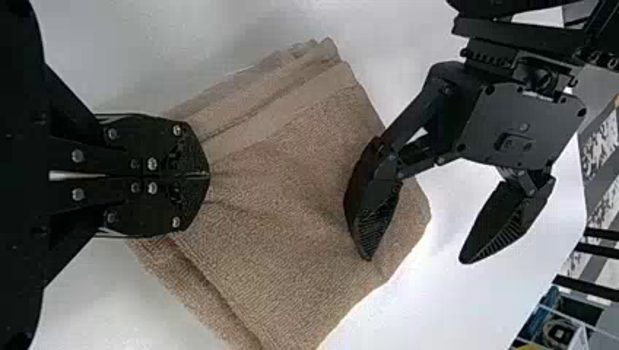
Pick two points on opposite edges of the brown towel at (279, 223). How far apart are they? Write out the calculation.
True span ~ 18.2 cm
Opposite edges: (204, 94), (337, 322)
Span in the image = sqrt((337 - 204)**2 + (322 - 94)**2) = 264 px
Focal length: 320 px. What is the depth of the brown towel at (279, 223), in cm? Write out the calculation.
Depth = focal length * true span / span in the image = 320 * 18.2 / 264 = 22.1 cm
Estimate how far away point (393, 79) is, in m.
0.309
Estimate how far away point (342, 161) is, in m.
0.241
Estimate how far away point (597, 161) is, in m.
3.070
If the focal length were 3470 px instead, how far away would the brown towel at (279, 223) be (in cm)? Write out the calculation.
Depth = focal length * true span / span in the image = 3470 * 18.2 / 264 = 239.2 cm
